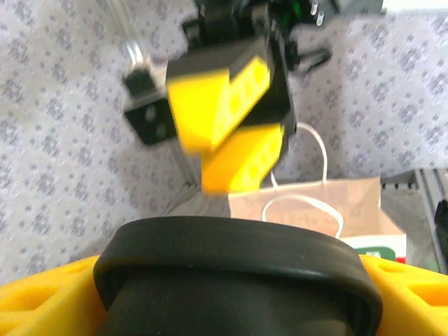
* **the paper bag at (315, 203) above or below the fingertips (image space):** Above.
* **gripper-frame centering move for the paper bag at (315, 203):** Move the gripper 109 millimetres to the right and 121 millimetres down.
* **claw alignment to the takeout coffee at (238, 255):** Right 1 millimetre; up 31 millimetres.
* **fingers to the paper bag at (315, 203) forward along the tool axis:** 232 millimetres.
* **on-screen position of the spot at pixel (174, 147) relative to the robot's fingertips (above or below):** Above.
